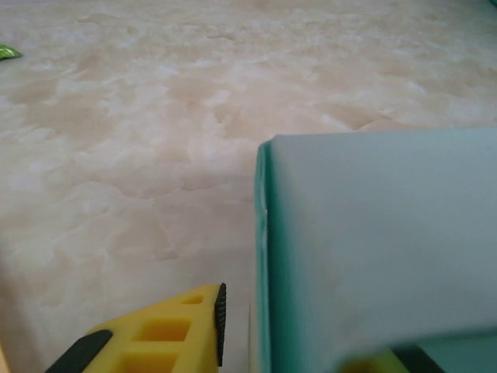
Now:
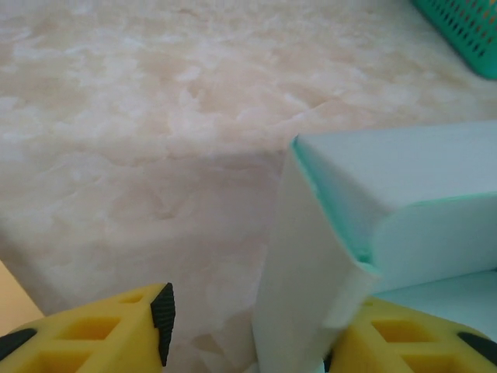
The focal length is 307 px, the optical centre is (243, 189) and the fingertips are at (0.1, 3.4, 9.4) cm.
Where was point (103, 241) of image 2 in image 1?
[98, 280]
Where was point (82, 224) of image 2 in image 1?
[82, 260]
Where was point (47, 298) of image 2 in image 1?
[28, 345]
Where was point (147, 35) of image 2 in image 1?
[181, 62]
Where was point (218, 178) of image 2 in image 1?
[232, 212]
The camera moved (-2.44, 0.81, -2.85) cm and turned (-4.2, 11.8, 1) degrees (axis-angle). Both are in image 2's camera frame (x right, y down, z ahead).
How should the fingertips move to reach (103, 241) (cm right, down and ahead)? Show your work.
Match in image 1: (98, 280)
Lens distortion: small
Without the rotation = (98, 280) rotated by (4.2, -11.8, -1) degrees = (17, 269)
Parallax in x = 17 − 103 = -86 px
Pixels from centre = 17 − 243 = -226 px
Depth = (focal length × move right − pixels from centre × move ahead) / parallax = (307 × (-2.44) − (-226) × (-2.85)) / (-86) = (-749.08 − 644.1) / (-86) = -1393.18 / (-86) = 16.2 cm
Right of the camera = (x − centre x) × depth / focal length = (103 − 243) × 16.2 / 307 = -7.4 cm
Down from the camera = (y − centre y) × depth / focal length = (241 − 189) × 16.2 / 307 = 2.7 cm
From the fingertips = (right, down, depth) − fingertips = (-7.4, 2.7, 16.2) − (0.1, 3.4, 9.4) = (-7.5, -0.7, 6.8) cm
Would closing now pinch that exact spot? no
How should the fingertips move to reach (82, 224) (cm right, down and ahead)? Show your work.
Match in image 1: (82, 260)
Lens distortion: small
Without the rotation = (82, 260) rotated by (4.2, -11.8, -1) degrees = (-5, 249)
Parallax in x = -5 − 82 = -87 px
Pixels from centre = -5 − 243 = -248 px
Depth = (focal length × move right − pixels from centre × move ahead) / parallax = (307 × (-2.44) − (-248) × (-2.85)) / (-87) = (-749.08 − 706.8) / (-87) = -1455.88 / (-87) = 16.7 cm
Right of the camera = (x − centre x) × depth / focal length = (82 − 243) × 16.7 / 307 = -8.8 cm
Down from the camera = (y − centre y) × depth / focal length = (224 − 189) × 16.7 / 307 = 1.9 cm
From the fingertips = (right, down, depth) − fingertips = (-8.8, 1.9, 16.7) − (0.1, 3.4, 9.4) = (-8.9, -1.5, 7.3) cm
Would closing now pinch that exact spot? no
